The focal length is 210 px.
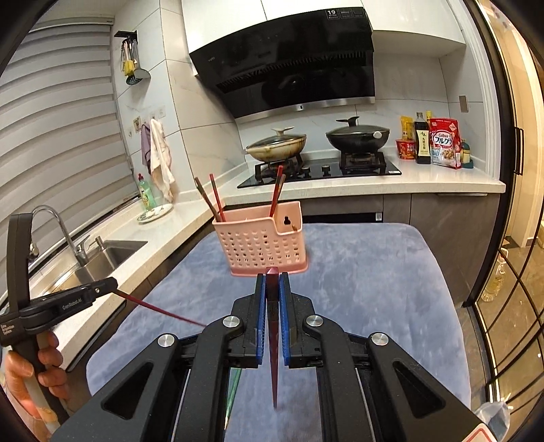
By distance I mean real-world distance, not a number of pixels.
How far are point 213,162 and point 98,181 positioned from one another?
672mm

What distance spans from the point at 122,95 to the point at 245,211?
113.7cm

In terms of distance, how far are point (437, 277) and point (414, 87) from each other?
1198mm

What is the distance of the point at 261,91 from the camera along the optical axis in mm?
1028

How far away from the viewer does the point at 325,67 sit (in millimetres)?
830

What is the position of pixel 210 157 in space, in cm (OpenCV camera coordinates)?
(-33.8, -37.8, 105.1)

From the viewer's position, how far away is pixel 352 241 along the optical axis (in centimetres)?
52.1

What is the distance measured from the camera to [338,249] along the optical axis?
50.5 centimetres

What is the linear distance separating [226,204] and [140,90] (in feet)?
2.63

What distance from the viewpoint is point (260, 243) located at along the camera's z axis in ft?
1.43

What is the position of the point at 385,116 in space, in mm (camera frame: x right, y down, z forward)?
(673, -677, 1006)

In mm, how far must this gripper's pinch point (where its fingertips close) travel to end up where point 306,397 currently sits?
218

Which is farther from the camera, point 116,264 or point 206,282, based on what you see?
point 116,264

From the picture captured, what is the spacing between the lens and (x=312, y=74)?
0.89 m

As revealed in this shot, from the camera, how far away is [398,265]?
40.0cm

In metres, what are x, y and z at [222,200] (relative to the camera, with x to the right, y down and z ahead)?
(-0.227, -0.123, 0.912)

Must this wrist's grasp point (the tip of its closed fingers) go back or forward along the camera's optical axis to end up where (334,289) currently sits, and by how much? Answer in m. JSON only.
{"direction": "forward", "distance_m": 0.264}

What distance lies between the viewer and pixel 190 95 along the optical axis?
2.822ft

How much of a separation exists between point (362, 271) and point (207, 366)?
42.6 centimetres

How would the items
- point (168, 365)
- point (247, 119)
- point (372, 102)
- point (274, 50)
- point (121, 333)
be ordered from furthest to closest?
point (247, 119) → point (372, 102) → point (274, 50) → point (121, 333) → point (168, 365)

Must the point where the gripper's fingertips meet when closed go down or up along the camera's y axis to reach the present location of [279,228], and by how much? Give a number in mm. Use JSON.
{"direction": "up", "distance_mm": 36}

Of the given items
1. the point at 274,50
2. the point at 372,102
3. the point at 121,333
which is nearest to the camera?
the point at 121,333

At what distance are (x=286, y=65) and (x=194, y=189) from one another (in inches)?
30.63

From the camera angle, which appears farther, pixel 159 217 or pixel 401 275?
pixel 159 217

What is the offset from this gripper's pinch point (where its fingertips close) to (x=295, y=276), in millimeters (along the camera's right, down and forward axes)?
(47, 69, 325)

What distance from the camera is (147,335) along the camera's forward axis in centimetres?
34.9

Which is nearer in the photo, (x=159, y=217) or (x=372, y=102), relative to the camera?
(x=159, y=217)
